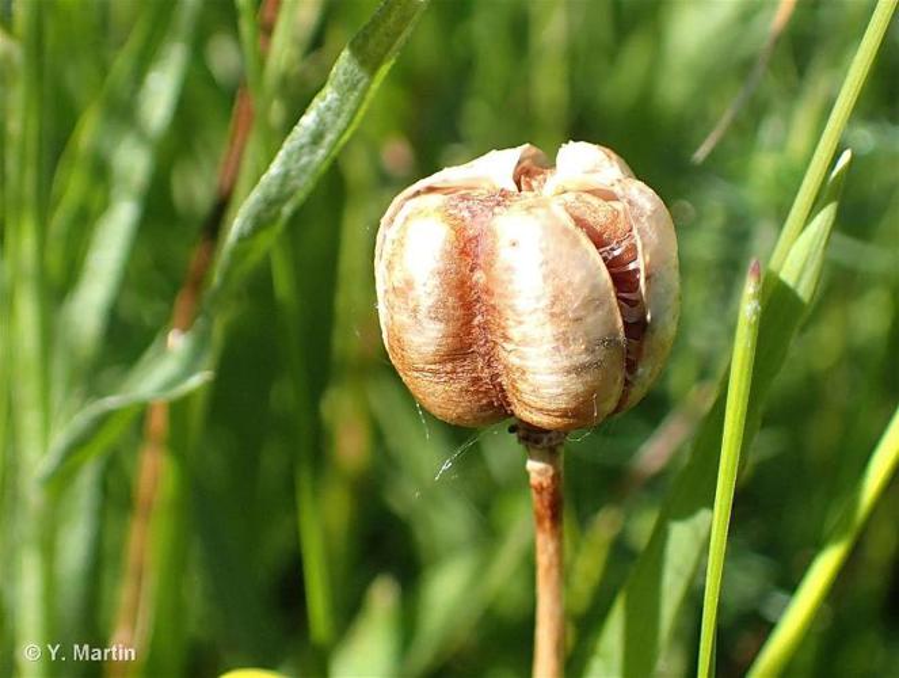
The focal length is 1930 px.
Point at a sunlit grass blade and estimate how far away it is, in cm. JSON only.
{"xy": [304, 445], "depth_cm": 11.8}
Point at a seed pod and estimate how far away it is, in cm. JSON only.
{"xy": [529, 286], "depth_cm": 8.4}
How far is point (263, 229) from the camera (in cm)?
10.2
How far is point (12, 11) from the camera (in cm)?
11.0
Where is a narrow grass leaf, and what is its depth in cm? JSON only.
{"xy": [130, 400], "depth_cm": 10.4}
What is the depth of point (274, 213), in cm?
10.1
